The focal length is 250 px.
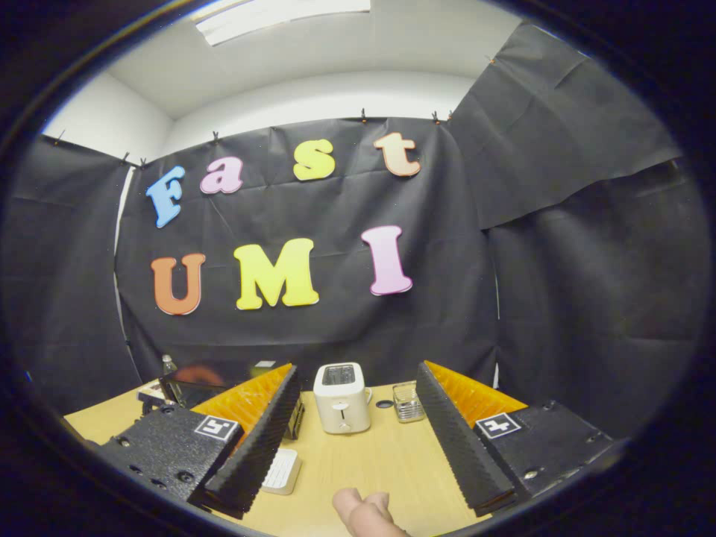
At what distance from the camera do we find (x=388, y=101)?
1.065 meters

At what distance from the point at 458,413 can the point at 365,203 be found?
0.971m

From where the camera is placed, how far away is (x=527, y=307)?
2.199ft

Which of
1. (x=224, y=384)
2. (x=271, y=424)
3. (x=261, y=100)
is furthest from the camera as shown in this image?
(x=261, y=100)

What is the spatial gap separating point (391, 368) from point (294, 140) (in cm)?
127.1

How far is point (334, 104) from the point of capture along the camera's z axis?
1.071m

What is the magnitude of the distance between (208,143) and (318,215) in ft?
2.697

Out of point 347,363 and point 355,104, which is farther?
point 355,104

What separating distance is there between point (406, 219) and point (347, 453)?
36.75 inches

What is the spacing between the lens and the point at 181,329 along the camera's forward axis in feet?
2.683

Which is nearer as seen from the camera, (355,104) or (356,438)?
(356,438)

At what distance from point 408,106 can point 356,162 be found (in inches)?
23.41

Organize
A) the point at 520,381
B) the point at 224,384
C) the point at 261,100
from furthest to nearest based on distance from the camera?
1. the point at 261,100
2. the point at 520,381
3. the point at 224,384

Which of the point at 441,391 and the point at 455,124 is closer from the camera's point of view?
the point at 441,391

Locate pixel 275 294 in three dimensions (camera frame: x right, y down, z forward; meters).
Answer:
(-0.339, 0.123, 0.938)

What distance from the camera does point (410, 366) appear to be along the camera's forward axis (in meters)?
0.904

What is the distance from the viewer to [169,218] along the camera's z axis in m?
0.875

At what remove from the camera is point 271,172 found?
0.982 metres

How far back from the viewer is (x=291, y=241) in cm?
97.1

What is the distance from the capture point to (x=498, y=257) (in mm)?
827

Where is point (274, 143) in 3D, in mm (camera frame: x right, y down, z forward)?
(-402, -706, 984)

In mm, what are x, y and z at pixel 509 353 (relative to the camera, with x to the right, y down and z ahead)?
(602, 375, 753)

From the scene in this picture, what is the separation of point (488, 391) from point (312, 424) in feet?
2.105
